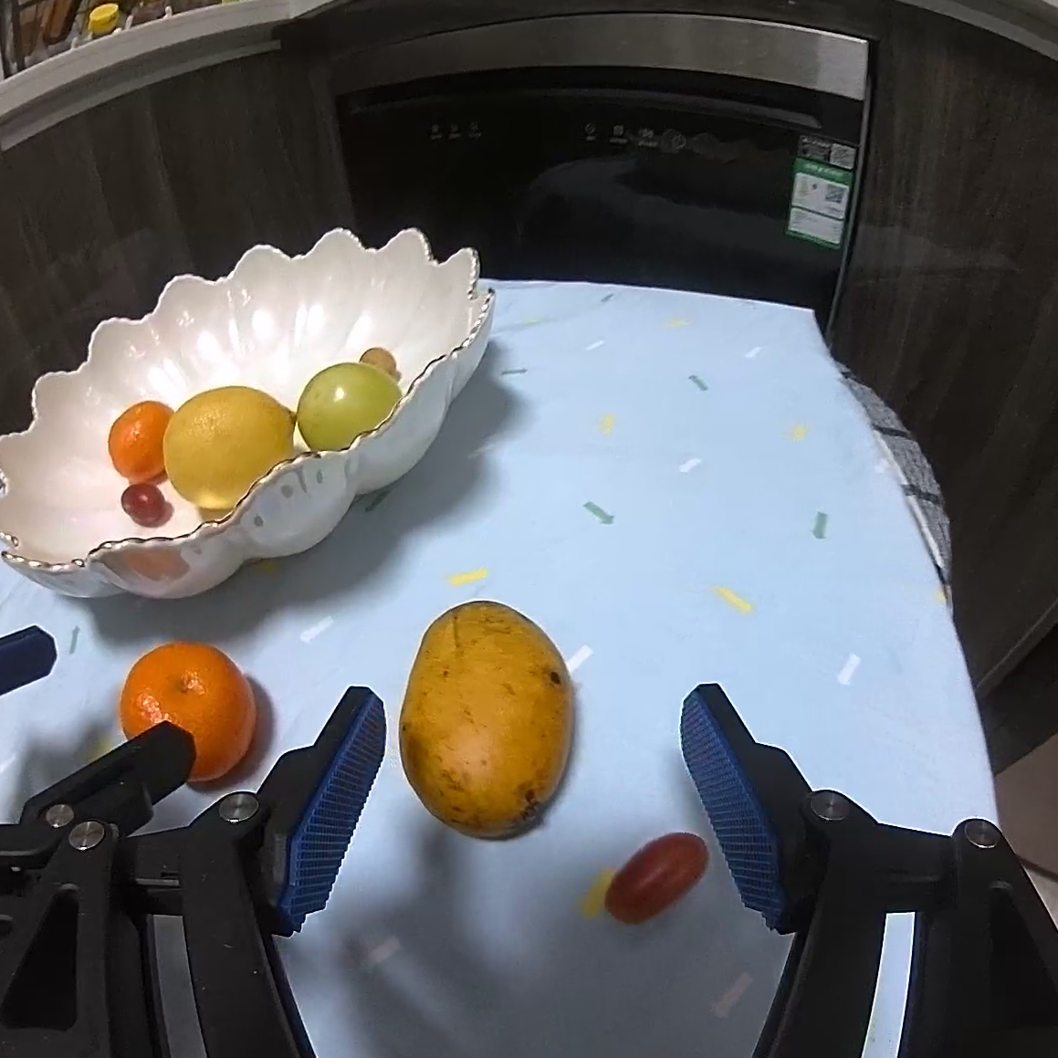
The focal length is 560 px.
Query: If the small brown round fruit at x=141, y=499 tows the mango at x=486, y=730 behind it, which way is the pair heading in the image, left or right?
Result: left
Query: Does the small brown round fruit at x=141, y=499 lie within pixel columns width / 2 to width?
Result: no
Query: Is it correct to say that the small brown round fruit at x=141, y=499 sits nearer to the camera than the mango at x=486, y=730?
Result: no
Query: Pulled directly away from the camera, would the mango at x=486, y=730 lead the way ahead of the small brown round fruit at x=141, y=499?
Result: no
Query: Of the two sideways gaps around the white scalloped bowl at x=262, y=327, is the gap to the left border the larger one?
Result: no
